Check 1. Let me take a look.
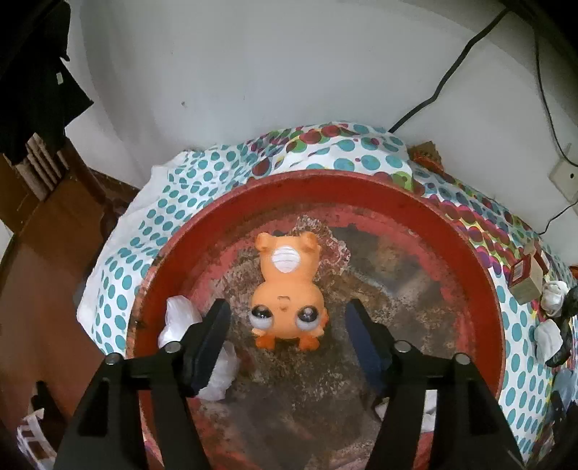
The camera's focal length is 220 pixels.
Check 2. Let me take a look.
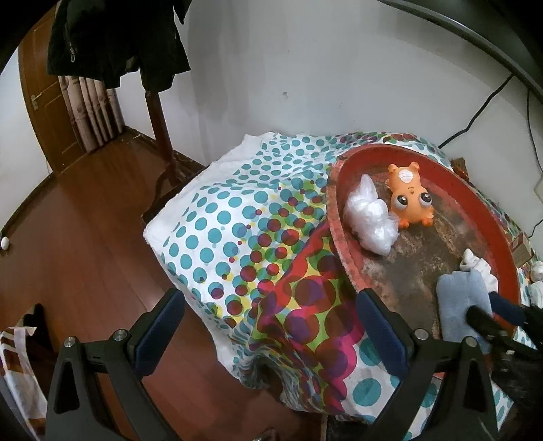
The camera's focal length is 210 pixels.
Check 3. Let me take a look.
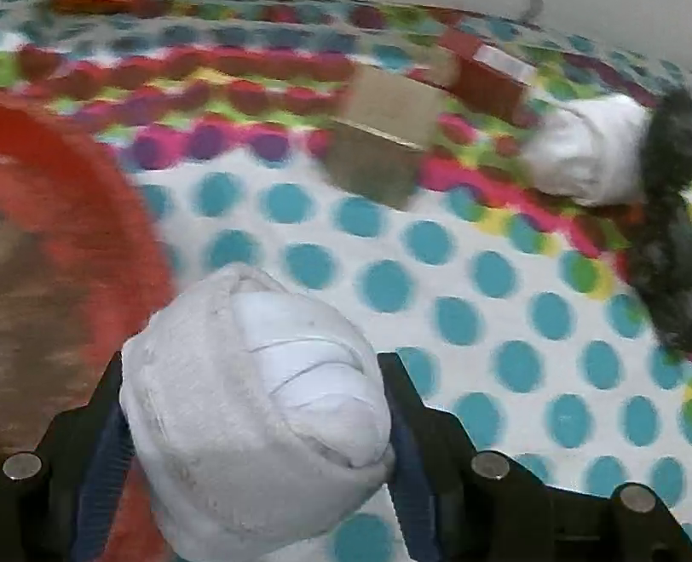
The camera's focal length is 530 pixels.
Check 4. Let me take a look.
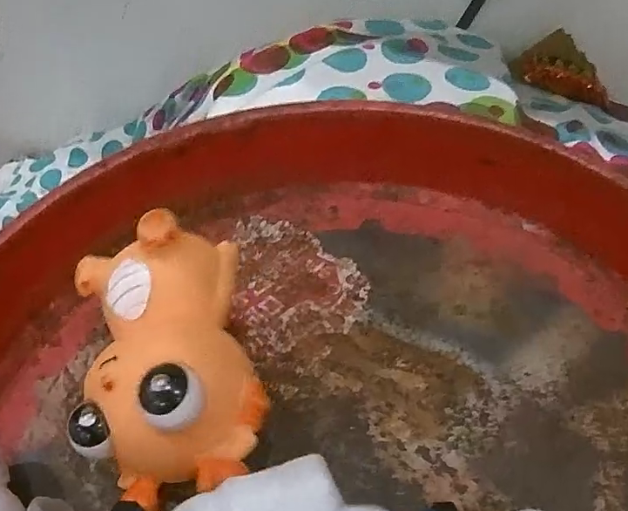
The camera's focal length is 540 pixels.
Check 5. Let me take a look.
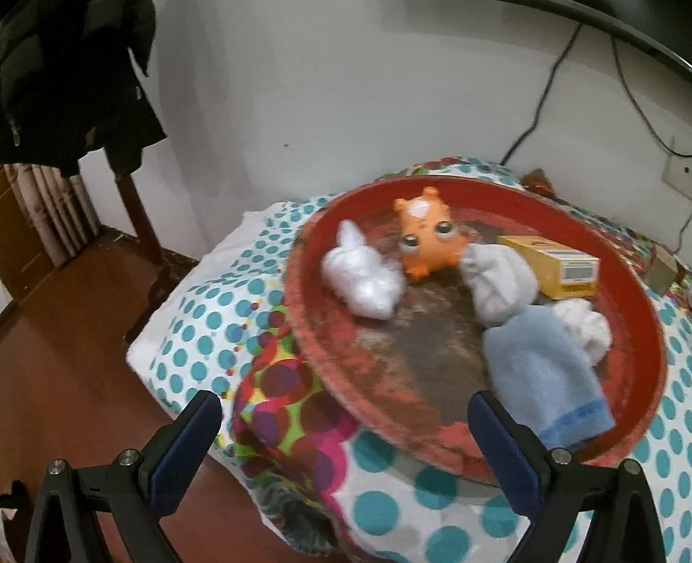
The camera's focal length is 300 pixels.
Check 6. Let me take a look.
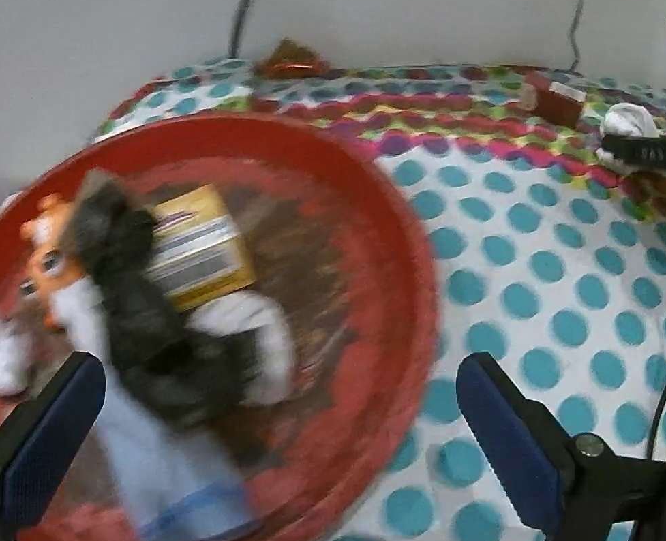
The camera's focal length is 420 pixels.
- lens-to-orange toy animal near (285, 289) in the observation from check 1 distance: 5.6 inches
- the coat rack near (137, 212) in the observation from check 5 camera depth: 29.0 inches
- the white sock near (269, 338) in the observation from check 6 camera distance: 7.5 inches
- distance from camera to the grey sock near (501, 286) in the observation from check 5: 6.9 inches
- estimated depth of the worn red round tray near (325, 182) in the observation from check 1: 8.4 inches
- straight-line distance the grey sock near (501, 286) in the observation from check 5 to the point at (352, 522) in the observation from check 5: 6.5 inches
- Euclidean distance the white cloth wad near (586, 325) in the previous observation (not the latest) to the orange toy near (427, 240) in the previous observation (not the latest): 5.6 inches
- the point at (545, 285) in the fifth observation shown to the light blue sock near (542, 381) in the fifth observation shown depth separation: 2.0 inches
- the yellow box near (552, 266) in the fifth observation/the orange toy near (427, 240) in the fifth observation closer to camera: the yellow box
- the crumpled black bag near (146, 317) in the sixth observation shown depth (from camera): 5.8 inches
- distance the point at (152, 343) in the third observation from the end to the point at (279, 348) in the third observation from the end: 2.4 inches
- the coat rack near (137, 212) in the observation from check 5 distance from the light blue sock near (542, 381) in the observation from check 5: 39.2 inches
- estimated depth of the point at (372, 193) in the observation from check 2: 7.3 inches
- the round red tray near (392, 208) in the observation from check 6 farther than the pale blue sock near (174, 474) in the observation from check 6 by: 3.5 inches
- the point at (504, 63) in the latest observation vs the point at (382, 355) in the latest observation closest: the point at (382, 355) in the latest observation
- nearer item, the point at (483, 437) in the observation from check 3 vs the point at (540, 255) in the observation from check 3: the point at (483, 437) in the observation from check 3
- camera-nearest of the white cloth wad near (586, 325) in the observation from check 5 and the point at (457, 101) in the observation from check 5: the white cloth wad near (586, 325) in the observation from check 5
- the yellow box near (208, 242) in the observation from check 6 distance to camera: 7.9 inches
